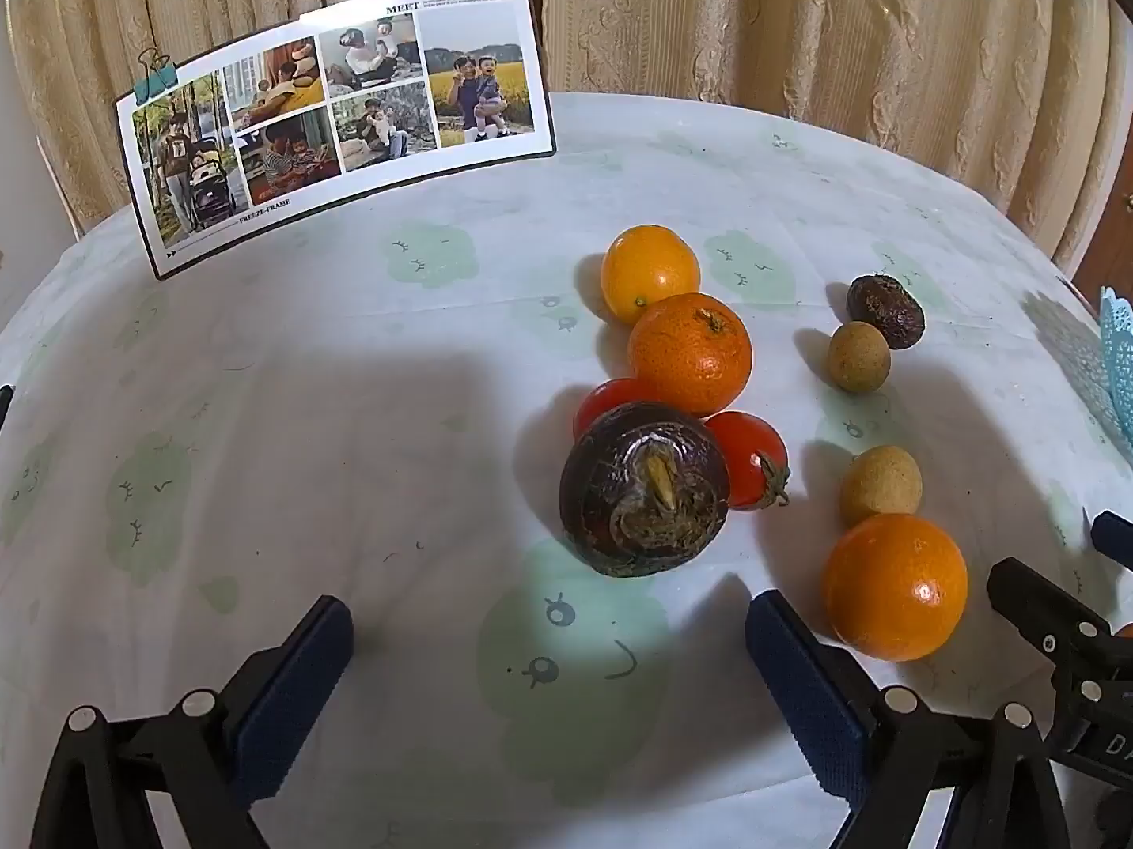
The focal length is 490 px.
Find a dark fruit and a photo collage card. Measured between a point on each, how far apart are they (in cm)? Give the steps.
Dark fruit: pixel (643, 490), depth: about 9.7 cm
Photo collage card: pixel (366, 94), depth: about 22.8 cm
Difference in the image plane: about 27.5 cm
Depth difference = 22.8 - 9.7 = 13.1 cm
Straight-line distance = sqrt(difference in the image plane^2 + depth difference^2) = sqrt(27.5^2 + 13.1^2) = 30.5 cm
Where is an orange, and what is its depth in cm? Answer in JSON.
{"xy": [648, 266], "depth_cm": 15.6}
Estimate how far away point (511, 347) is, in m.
0.17
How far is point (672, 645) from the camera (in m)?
0.11
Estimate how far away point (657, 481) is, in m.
0.10
